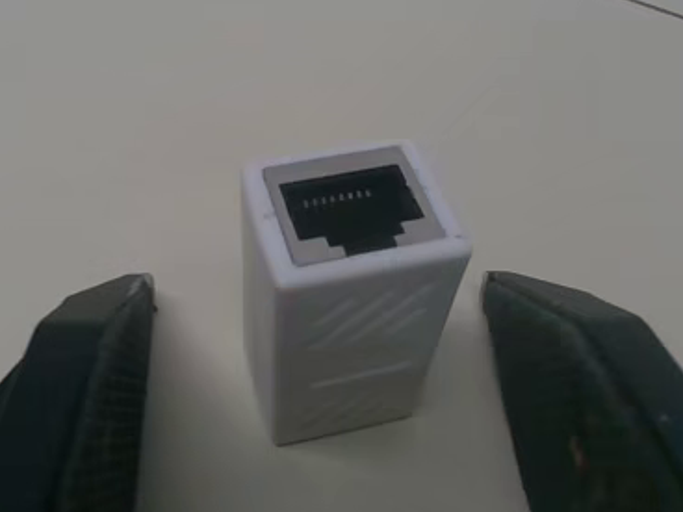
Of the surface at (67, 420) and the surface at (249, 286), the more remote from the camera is the surface at (249, 286).
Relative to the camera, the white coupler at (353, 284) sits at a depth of 3 inches.
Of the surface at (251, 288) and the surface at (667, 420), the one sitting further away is the surface at (251, 288).
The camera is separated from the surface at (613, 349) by 3 inches.
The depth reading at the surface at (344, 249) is 3 inches.
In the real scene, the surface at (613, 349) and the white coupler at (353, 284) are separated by 1 inch, point to point.
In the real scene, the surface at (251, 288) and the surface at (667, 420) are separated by 2 inches, point to point.
